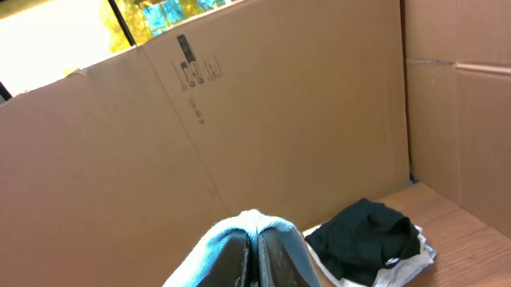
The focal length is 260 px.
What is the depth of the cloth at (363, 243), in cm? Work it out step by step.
Physical span ≈ 23.6 cm
Endpoints: (328, 269), (403, 216)
Span in the image = sqrt((403 - 328)^2 + (269 - 216)^2) = 92 px
Depth = focal length * physical span / span in the image = 260 * 23.6 / 92 = 66.7 cm
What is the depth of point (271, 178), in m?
0.83
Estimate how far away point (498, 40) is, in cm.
51.7
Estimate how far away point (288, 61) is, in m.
0.69
